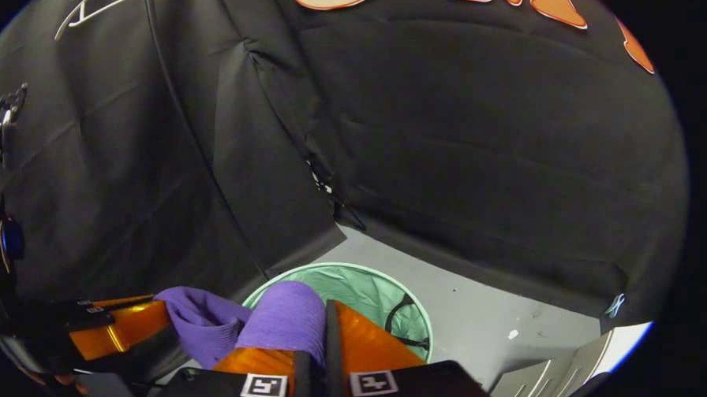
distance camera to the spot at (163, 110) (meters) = 0.588
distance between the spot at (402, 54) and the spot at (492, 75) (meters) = 0.227
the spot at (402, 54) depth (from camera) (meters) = 0.524
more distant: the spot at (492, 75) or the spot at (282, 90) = spot at (282, 90)
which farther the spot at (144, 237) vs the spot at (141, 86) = spot at (144, 237)
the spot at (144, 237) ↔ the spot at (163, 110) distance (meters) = 0.494
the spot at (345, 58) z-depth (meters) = 0.595
